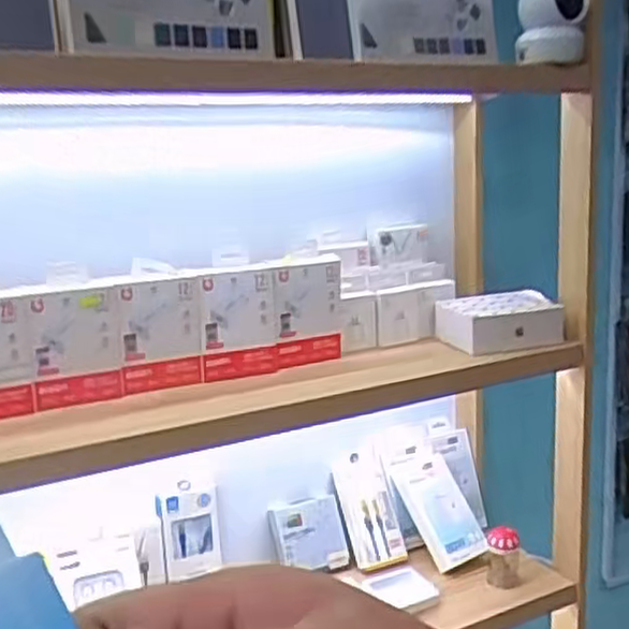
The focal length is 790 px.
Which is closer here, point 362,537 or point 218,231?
point 362,537

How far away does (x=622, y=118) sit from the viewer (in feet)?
4.683

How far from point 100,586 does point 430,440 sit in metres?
0.578

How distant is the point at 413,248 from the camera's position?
4.053 feet

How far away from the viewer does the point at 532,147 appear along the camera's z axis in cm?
137.5

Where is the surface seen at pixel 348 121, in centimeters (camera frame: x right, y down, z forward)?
(5.2, -29.4, 121.2)

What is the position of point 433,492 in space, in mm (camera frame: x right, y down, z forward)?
(190, 286, 1255)

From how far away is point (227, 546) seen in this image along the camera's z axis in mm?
1217

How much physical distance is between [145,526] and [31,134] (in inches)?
22.11

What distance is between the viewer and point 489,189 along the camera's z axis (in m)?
1.320

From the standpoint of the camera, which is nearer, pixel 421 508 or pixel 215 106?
pixel 215 106

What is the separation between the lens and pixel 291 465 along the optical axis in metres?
1.224

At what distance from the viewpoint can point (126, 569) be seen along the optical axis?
1044 millimetres

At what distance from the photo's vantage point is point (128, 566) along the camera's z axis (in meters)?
1.044

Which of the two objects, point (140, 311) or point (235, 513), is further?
point (235, 513)

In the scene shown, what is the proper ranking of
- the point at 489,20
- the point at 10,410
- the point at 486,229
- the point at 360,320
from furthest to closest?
the point at 486,229, the point at 360,320, the point at 489,20, the point at 10,410

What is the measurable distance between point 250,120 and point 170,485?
53.1 centimetres

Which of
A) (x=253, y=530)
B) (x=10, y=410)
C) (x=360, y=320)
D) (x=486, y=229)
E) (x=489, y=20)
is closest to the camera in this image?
(x=10, y=410)

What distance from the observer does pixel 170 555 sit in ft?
3.775

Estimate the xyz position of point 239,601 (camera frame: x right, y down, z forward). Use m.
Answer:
(-0.022, 0.086, 0.235)

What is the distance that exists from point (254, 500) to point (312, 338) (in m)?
0.316

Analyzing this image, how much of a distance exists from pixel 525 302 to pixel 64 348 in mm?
632

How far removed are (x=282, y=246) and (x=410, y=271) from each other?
1.264ft
